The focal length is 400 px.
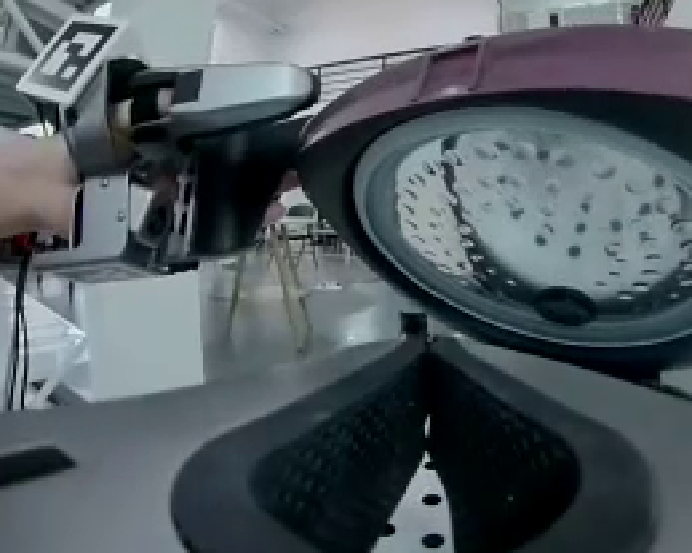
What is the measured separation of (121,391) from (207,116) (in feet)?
3.844

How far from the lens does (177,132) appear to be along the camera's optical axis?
21.9 centimetres

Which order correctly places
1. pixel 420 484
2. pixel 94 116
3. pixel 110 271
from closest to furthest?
pixel 94 116, pixel 110 271, pixel 420 484

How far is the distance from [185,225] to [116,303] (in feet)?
3.218

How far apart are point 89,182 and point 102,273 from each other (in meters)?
0.053

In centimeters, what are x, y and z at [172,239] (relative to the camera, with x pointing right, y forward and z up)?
(-10.9, 25.5, 1.9)

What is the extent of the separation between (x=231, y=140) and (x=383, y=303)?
319.3 cm

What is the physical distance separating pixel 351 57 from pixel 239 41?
2381mm

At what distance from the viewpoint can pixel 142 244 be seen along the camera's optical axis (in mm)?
227

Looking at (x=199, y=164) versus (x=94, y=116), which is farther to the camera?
(x=199, y=164)

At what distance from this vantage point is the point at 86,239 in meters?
0.213

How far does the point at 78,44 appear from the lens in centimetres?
21.0

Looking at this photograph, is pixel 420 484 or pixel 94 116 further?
pixel 420 484

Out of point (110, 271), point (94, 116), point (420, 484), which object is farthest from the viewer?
point (420, 484)

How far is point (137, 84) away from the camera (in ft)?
0.697

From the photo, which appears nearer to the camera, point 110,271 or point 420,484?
point 110,271

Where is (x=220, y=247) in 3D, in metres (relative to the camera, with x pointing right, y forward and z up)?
(-0.079, 0.261, 0.016)

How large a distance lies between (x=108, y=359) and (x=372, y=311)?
2254 millimetres

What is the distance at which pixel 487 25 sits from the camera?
573.8cm

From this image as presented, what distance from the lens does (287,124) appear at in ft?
0.760

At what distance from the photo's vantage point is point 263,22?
757.0 centimetres

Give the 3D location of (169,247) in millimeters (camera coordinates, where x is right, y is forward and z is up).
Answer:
(-110, 256, 14)

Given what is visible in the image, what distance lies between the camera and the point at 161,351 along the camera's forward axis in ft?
3.904
